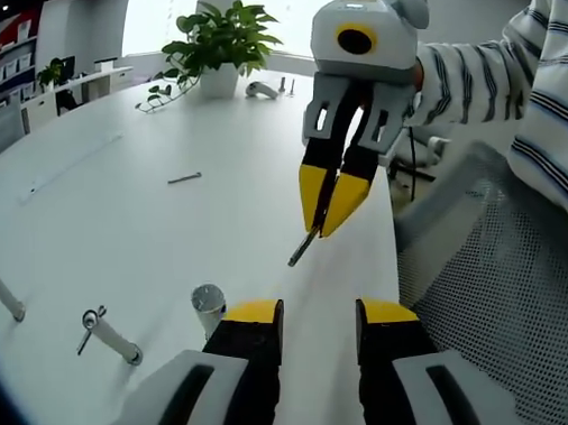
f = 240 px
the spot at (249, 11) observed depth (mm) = 553
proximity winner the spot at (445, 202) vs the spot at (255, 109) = spot at (445, 202)
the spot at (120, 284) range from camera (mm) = 179
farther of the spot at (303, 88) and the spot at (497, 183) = spot at (303, 88)
